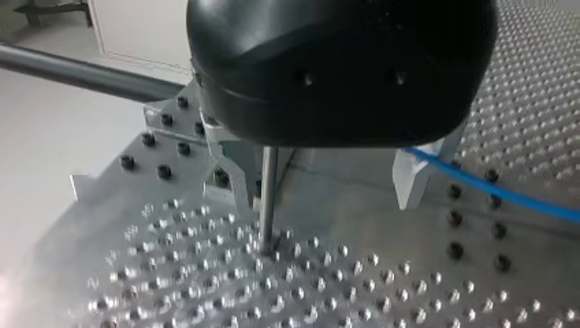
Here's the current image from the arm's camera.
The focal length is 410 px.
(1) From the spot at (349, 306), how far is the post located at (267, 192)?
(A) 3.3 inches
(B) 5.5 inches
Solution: (A) 3.3 inches
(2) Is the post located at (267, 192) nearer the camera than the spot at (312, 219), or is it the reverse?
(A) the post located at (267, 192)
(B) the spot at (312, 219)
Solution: (A) the post located at (267, 192)
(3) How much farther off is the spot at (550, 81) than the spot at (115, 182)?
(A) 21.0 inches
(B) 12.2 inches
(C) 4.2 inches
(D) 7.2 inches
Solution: (D) 7.2 inches
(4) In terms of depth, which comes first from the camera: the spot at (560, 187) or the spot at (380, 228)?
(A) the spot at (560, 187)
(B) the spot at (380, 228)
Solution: (B) the spot at (380, 228)
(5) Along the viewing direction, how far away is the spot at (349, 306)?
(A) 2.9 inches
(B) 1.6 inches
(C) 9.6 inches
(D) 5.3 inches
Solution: (C) 9.6 inches
